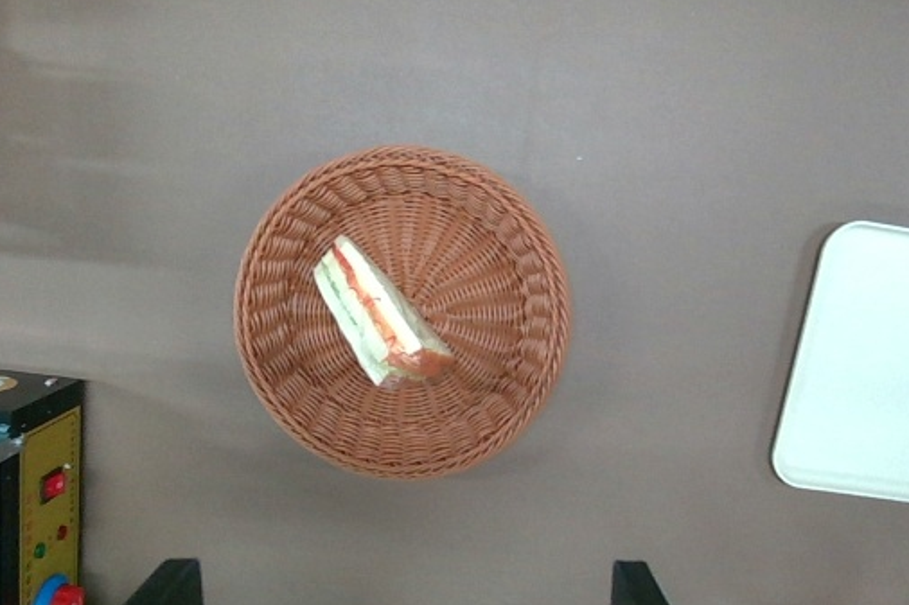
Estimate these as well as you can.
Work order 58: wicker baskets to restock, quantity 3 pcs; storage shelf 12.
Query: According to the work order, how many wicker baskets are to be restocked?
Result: 3 pcs
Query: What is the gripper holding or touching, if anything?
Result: The gripper doesn't appear to be holding or touching anything.
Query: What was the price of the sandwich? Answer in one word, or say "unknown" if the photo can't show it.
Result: Unknown
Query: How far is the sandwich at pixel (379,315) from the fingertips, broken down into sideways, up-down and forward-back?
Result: 54 mm left, then 13 mm up, then 403 mm forward
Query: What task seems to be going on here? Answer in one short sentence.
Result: The robot seems to be moving food into or out of a container, though the photo doesn't show which.
